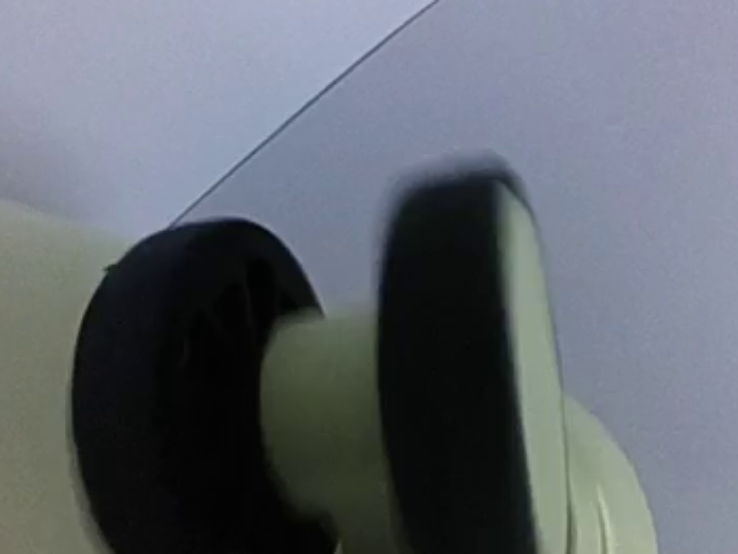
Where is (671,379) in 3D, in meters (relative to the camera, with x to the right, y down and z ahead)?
(0.270, 0.090, 0.604)

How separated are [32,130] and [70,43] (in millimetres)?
73

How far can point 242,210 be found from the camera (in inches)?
27.56

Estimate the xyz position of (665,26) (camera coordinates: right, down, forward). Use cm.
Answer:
(28.3, -24.5, 63.2)

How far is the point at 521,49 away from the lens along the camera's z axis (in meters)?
0.659

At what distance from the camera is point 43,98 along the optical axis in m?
0.421

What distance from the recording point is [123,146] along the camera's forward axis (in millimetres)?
535

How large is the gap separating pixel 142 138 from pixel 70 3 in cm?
17.9

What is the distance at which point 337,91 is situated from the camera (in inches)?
27.25

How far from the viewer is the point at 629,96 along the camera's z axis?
63.4 centimetres

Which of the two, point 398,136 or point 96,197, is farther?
point 398,136

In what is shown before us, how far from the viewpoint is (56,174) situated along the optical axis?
49.9cm

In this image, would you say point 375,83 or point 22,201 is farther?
point 375,83

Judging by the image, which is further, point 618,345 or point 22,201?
point 618,345

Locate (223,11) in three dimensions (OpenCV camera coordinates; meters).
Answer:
(-0.103, -0.186, 0.479)

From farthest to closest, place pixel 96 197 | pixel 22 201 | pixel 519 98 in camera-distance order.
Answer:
pixel 519 98 → pixel 96 197 → pixel 22 201

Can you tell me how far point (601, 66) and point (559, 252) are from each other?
0.606 ft

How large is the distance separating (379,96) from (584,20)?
8.39 inches

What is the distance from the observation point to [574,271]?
0.631 metres

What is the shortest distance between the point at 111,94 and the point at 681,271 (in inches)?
19.51

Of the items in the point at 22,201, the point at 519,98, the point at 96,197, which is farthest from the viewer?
the point at 519,98

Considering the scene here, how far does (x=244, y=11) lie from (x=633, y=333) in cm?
42.3

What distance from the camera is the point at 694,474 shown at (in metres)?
0.591
